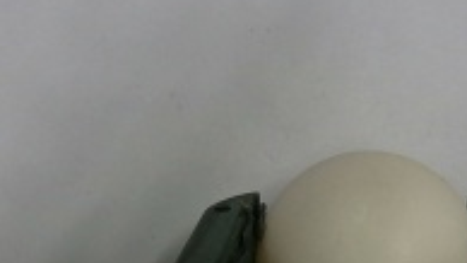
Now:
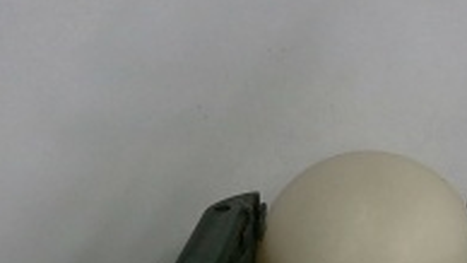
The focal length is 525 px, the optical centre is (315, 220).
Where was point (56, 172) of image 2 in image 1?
[33, 173]
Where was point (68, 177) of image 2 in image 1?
[46, 178]
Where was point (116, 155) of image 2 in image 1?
[98, 154]
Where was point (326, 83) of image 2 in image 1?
[322, 74]
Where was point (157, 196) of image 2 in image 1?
[143, 197]
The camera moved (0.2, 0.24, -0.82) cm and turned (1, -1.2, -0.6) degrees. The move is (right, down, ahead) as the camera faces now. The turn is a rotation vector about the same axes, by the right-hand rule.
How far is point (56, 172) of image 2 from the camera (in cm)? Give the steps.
Match in image 1: (33, 173)
Lens distortion: small
With the camera's turn undone = (33, 173) rotated by (-1, 1.2, 0.6) degrees = (48, 180)
Parallax in x = 48 − 56 = -8 px, too small to triangulate
Depth by eye ≈ 13.2 cm
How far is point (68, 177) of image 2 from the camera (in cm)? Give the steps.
Match in image 1: (46, 178)
Lens distortion: small
With the camera's turn undone = (46, 178) rotated by (-1, 1.2, 0.6) degrees = (60, 185)
Parallax in x = 60 − 68 = -8 px, too small to triangulate
Depth by eye ≈ 13.2 cm
